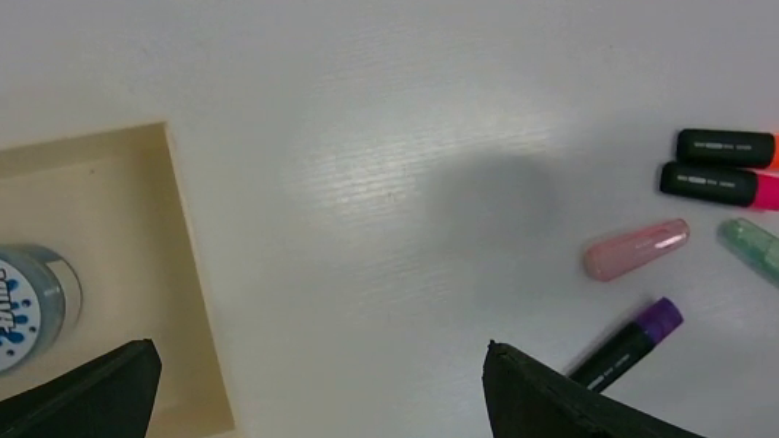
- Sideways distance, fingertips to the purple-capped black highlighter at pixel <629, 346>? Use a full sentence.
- Measured sideways from the fingers, the position of the purple-capped black highlighter at pixel <629, 346> is 0.219 m to the right.
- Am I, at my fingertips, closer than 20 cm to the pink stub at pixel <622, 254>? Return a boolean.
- false
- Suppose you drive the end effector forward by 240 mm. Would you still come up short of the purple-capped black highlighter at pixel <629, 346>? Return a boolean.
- false
